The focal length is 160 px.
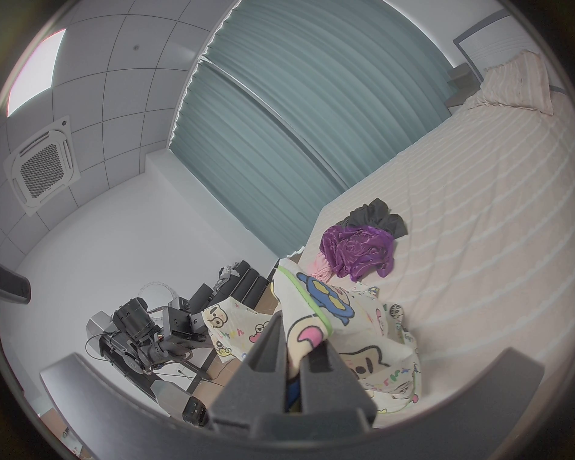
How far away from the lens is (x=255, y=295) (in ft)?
6.89

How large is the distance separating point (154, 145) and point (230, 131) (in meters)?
1.46

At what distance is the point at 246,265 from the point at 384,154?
7.271 feet

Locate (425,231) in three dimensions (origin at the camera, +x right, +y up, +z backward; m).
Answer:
(0.423, -0.006, -0.384)

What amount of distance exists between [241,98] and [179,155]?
5.043 ft

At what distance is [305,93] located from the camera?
1.20m

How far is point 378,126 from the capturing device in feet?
3.79

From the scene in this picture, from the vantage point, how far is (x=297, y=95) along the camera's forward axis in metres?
1.23

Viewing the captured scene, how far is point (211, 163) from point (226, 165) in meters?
0.28

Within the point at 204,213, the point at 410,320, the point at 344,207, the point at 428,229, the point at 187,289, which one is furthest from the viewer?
the point at 204,213

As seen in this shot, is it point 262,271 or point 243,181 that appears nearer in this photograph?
point 243,181

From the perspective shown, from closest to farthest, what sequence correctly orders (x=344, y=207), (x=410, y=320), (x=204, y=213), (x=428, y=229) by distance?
(x=410, y=320)
(x=428, y=229)
(x=344, y=207)
(x=204, y=213)

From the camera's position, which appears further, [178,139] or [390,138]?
[178,139]

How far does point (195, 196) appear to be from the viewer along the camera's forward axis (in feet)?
7.10

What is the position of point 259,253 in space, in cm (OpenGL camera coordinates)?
(-44.2, -37.5, -247.3)

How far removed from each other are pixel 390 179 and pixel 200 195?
244.7cm

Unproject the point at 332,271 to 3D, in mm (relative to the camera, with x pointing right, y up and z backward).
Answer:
(182, -170, -614)

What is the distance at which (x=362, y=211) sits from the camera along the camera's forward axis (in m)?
0.62

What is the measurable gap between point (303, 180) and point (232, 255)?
148.3cm

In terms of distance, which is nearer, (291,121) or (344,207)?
(344,207)

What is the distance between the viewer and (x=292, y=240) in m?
2.36

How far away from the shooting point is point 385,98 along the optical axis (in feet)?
3.25

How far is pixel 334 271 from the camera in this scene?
1.883 feet
